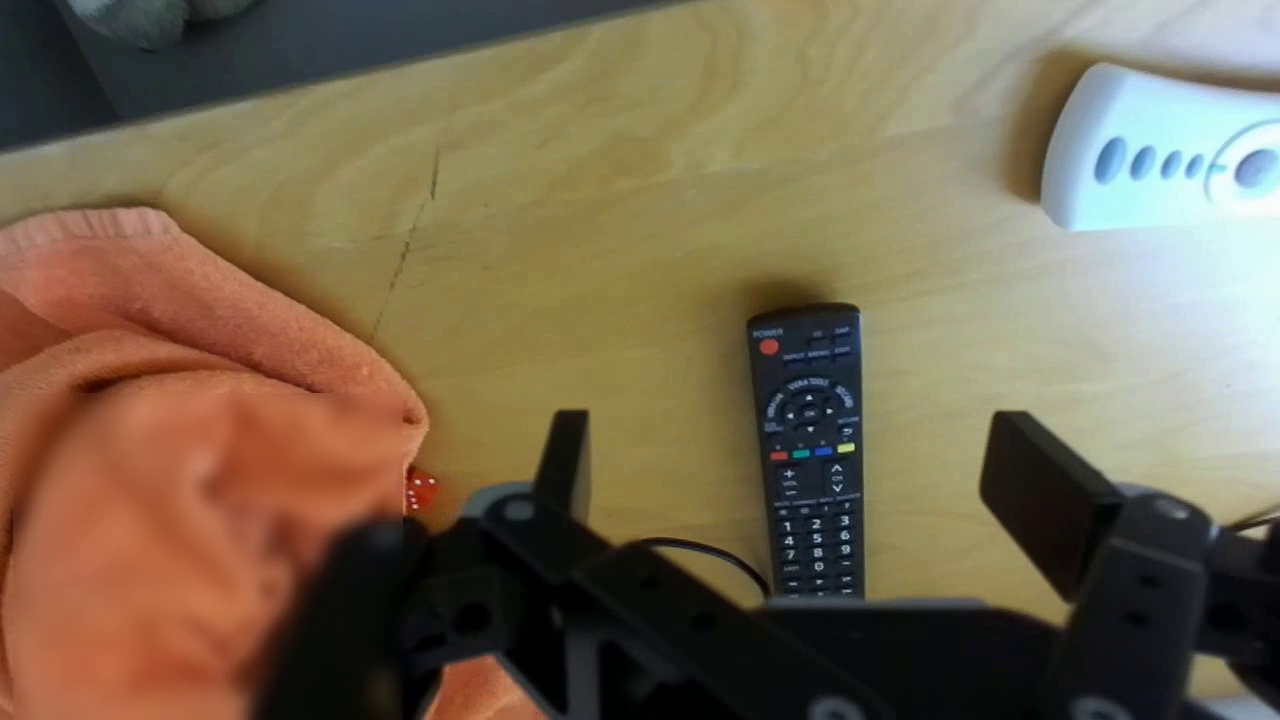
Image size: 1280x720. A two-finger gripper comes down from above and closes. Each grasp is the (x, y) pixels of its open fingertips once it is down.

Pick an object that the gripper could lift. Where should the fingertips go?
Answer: [[737, 456], [875, 440]]

